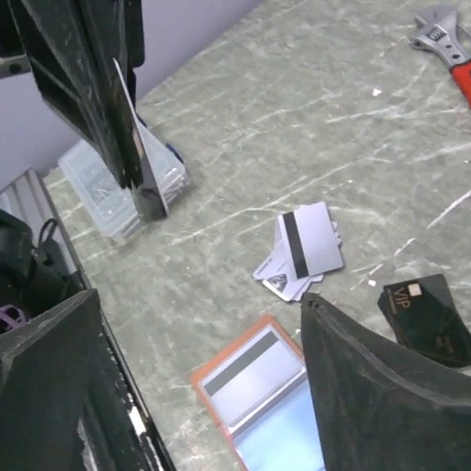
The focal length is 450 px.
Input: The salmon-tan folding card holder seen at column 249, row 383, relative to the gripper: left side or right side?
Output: Right.
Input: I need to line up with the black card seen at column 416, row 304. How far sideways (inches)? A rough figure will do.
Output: Right 7 in.
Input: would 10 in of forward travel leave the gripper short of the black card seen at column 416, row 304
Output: No.
